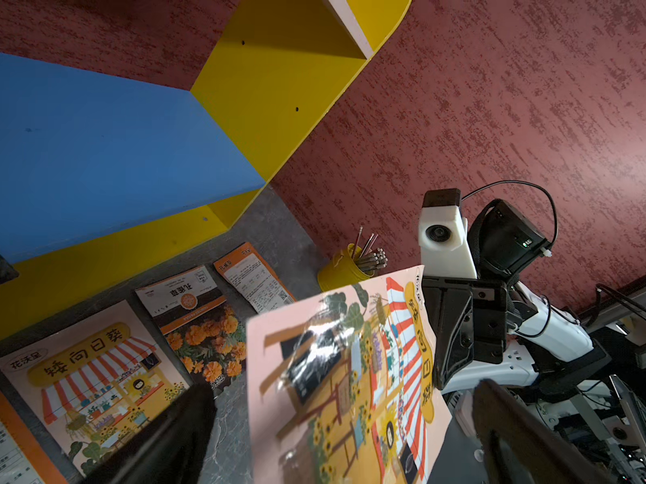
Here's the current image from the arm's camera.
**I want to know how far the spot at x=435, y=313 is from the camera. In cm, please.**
22.7 centimeters

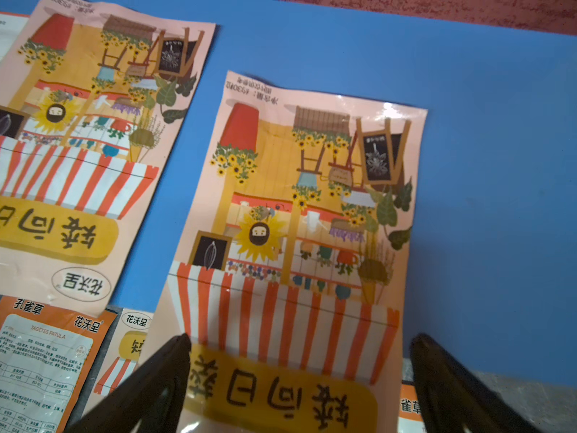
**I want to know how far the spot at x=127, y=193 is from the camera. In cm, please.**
13.0 centimeters

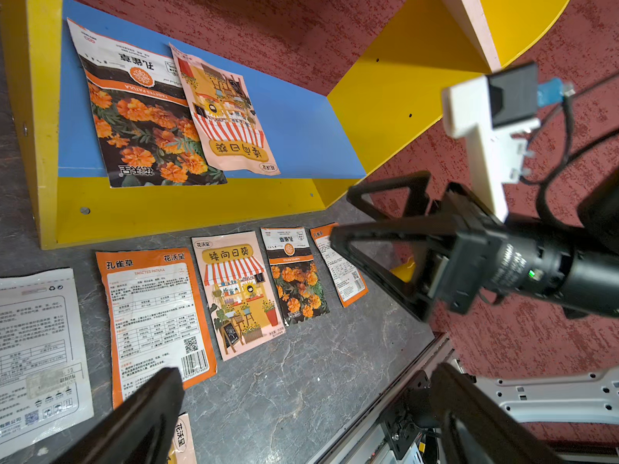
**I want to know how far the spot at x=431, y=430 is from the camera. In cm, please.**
51.1 centimeters

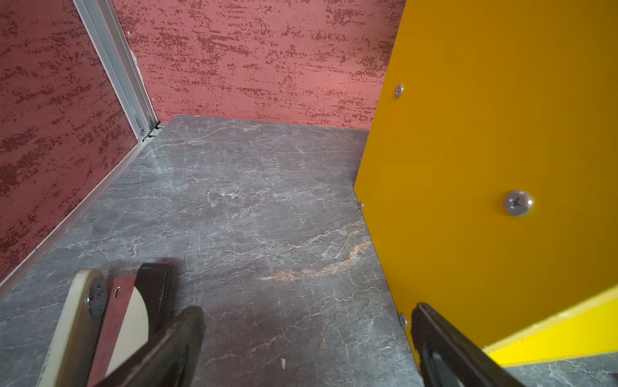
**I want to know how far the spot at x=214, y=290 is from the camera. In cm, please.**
19.6 centimeters

